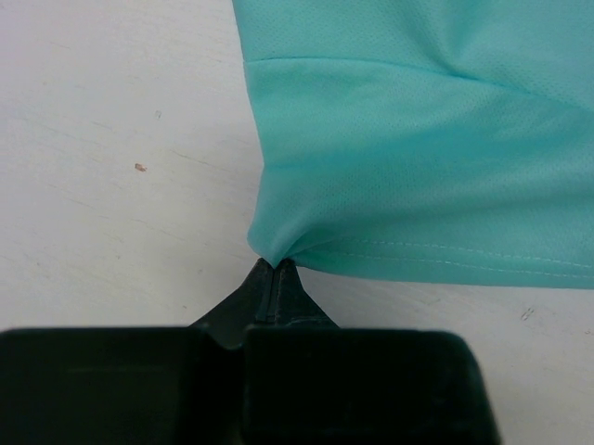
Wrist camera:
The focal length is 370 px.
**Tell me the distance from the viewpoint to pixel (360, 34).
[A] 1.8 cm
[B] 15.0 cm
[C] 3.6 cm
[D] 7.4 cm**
B

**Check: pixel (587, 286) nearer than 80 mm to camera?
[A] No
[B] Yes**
A

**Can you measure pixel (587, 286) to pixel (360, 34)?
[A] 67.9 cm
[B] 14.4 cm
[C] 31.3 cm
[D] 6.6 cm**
B

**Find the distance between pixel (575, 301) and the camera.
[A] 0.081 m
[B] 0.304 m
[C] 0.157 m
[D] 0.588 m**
C

